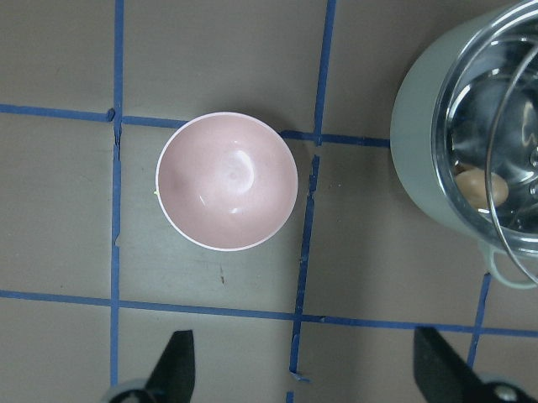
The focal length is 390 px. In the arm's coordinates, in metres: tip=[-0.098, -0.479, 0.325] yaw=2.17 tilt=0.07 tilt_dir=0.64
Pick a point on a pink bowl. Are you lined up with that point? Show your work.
Pink bowl: at (227, 174)
Spot straight below the gripper: (282, 211)
Error right in the image ≈ -0.064 m
Error up in the image ≈ 0.036 m
Image right, in the arm's axes = (cos(yaw), sin(yaw)) = (cos(2.17), sin(2.17)) = (-0.564, 0.826)
Image up, in the arm's axes = (-sin(yaw), cos(yaw)) = (-0.826, -0.564)
Move = error right * image right + error up * image up = -0.064 * (-0.564, 0.826) + 0.036 * (-0.826, -0.564) = (0.006, -0.073) m
New position = tip + move = (-0.098, -0.479) + (0.006, -0.073) = (-0.092, -0.552) m
Length of the move = sqrt(0.006^2 + (-0.073)^2) = 0.073 m
Lined up (within 0.02 m)? 0.073 >= 0.02, so no
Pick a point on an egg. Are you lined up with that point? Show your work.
Egg: at (469, 180)
Spot straight below the gripper: (282, 211)
Error right in the image ≈ 0.203 m
Error up in the image ≈ 0.031 m
Image right, in the arm's axes = (cos(yaw), sin(yaw)) = (cos(2.17), sin(2.17)) = (-0.564, 0.826)
Image up, in the arm's axes = (-sin(yaw), cos(yaw)) = (-0.826, -0.564)
Move = error right * image right + error up * image up = 0.203 * (-0.564, 0.826) + 0.031 * (-0.826, -0.564) = (-0.140, 0.150) m
New position = tip + move = (-0.098, -0.479) + (-0.140, 0.150) = (-0.238, -0.329) m
Length of the move = sqrt((-0.140)^2 + 0.150^2) = 0.205 m
Lined up (within 0.02 m)? 0.205 >= 0.02, so no
